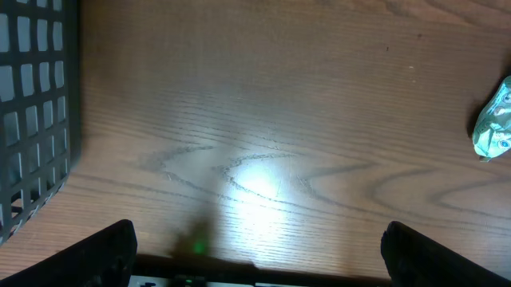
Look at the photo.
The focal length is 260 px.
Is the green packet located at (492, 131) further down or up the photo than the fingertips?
In the photo, the green packet located at (492, 131) appears further up.

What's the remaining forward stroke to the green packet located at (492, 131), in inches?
About 8.1 inches along the axis.

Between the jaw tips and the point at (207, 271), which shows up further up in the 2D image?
In the 2D image, the jaw tips appear further up.

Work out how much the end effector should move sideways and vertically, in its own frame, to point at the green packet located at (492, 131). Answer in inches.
Move 10.8 inches to the right and 1.9 inches down.

